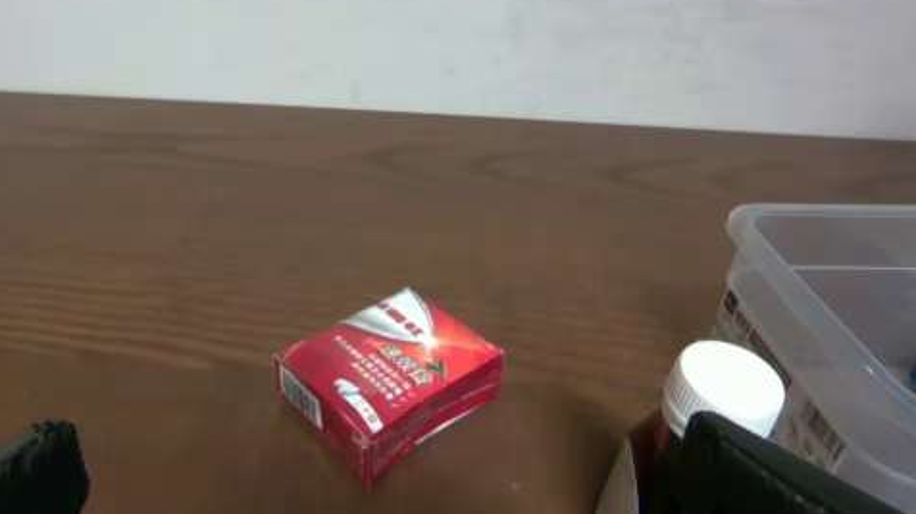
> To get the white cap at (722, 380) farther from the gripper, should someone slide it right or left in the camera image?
right
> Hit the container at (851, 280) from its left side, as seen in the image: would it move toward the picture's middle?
no
